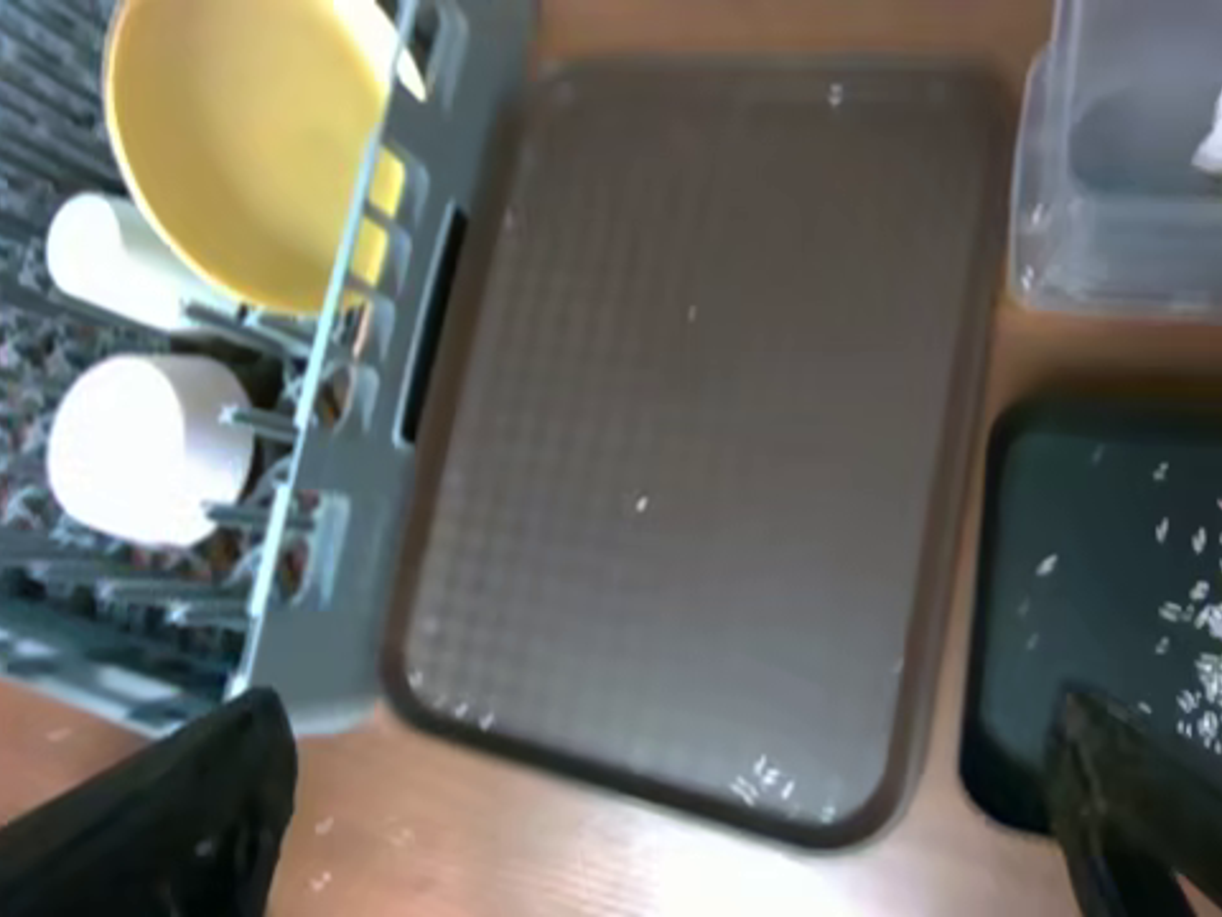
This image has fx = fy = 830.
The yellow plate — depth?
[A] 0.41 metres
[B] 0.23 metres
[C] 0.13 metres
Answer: [A]
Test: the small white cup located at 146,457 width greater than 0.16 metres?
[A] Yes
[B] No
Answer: [B]
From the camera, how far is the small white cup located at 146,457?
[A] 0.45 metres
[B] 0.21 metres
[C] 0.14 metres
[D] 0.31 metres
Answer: [A]
